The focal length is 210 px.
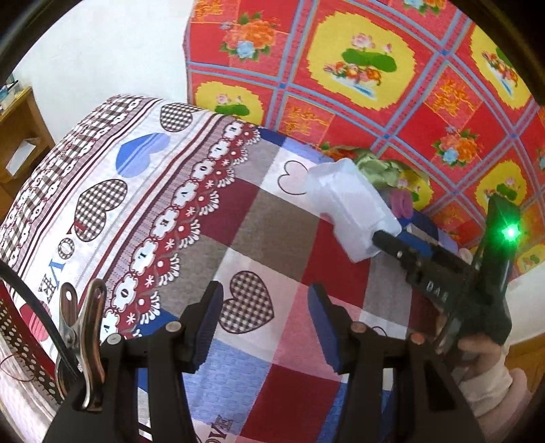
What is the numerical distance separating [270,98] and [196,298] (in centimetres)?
25.5

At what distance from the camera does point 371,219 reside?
208 mm

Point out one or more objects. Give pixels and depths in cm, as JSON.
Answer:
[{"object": "red floral hanging", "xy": [358, 68], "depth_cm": 15.8}]

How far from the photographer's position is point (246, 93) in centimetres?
24.0

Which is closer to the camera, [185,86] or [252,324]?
[252,324]

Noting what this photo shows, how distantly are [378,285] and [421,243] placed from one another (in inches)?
2.87

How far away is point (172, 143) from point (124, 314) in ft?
0.701

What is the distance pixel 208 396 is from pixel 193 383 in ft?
0.056

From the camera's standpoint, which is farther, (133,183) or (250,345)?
(133,183)

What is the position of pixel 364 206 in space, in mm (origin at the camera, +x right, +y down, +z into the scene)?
(114, -29, 213)

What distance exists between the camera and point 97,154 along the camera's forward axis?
0.211 meters

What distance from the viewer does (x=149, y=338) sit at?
6.7 cm

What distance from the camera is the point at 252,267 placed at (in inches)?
7.46

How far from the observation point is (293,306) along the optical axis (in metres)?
0.180

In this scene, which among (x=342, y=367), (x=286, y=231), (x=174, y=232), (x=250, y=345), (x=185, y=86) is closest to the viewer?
(x=342, y=367)

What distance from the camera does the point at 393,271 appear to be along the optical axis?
0.216m

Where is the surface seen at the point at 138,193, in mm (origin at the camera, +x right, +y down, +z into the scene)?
(-139, -44, 200)

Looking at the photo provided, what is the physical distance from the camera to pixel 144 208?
194 mm
